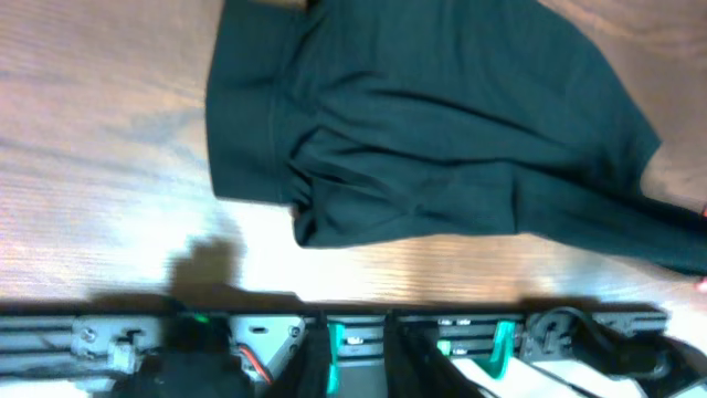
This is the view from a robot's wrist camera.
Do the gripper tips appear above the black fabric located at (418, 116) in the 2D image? no
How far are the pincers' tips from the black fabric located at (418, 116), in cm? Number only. 33.6
